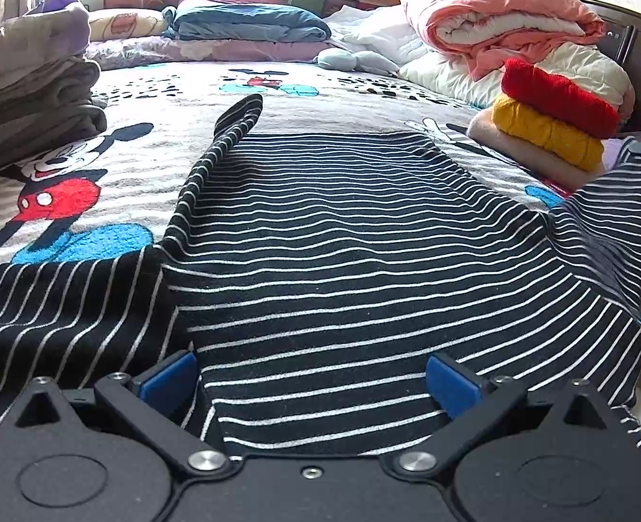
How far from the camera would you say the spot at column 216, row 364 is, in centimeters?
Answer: About 13.3 centimeters.
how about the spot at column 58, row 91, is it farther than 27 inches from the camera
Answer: No.
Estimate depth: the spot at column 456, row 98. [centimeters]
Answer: About 84.2 centimeters.
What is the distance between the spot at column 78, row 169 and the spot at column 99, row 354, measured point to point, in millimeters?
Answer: About 242 millimeters.
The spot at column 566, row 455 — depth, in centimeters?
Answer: About 5.0 centimeters.
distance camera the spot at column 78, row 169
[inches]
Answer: About 10.7 inches.
